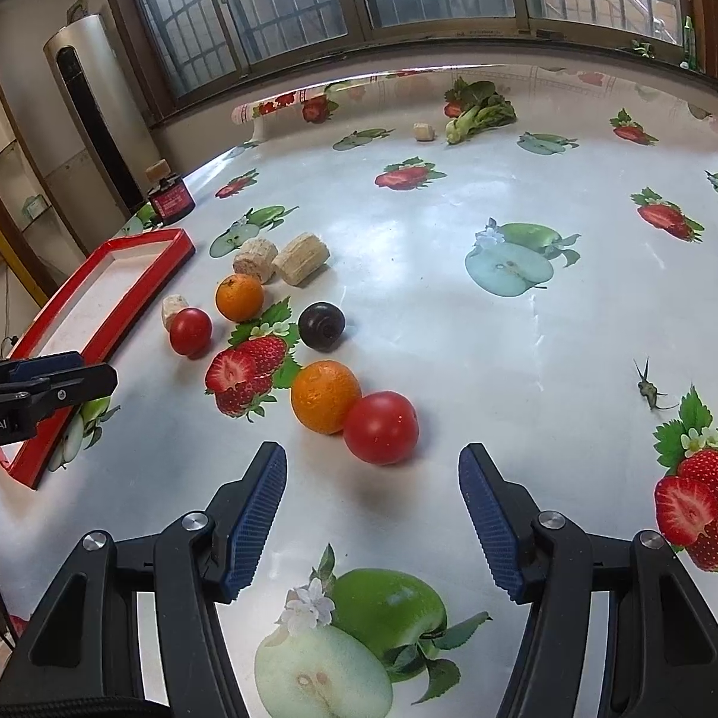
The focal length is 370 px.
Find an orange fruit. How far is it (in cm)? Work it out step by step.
Position in the image: (323, 392)
Opposite edges: (304, 425), (341, 364)
Size in pixels = √((341 − 304)² + (425 − 364)²) = 71 px
Physical size ≈ 3.3 cm
Depth = focal length × physical size / size in pixels = 370 × 3.3 / 71 = 17.2 cm
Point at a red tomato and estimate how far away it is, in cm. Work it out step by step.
Position in the image: (379, 432)
Opposite edges: (343, 434), (417, 422)
Size in pixels = √((417 − 343)² + (434 − 422)²) = 75 px
Physical size ≈ 3.2 cm
Depth = focal length × physical size / size in pixels = 370 × 3.2 / 75 = 15.8 cm
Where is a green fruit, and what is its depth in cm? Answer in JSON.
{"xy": [385, 609], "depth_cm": 12.0}
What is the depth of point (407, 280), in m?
0.238
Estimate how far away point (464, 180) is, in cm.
31.8
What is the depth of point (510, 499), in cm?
8.5
